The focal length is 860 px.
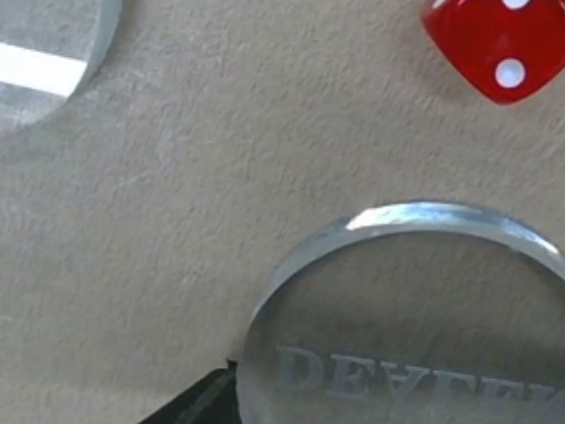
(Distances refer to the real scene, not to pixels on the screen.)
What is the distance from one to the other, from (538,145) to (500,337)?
36 mm

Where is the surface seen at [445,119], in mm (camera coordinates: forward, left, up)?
(132, -26, 14)

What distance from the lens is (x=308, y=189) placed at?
141 mm

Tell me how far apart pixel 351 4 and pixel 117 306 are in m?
0.066

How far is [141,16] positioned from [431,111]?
4.5cm

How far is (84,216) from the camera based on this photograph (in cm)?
14.8

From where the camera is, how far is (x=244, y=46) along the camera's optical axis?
0.431 feet

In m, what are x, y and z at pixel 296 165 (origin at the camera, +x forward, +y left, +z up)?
(0.139, -0.003, 0.007)

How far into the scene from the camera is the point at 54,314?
15.7 cm

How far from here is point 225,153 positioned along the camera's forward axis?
0.139 m

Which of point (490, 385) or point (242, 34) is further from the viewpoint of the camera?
point (490, 385)

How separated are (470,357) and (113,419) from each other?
0.216ft

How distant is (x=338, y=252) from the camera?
0.145 metres

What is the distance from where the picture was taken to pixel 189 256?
0.488 ft

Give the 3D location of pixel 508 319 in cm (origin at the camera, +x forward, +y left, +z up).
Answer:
(14.6, -3.9, -1.9)

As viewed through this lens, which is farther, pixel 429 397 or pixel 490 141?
pixel 429 397

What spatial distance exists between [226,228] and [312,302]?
0.063 feet

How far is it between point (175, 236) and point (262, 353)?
2.6 centimetres

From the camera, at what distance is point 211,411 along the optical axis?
0.400 ft

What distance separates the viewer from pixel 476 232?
0.140 meters
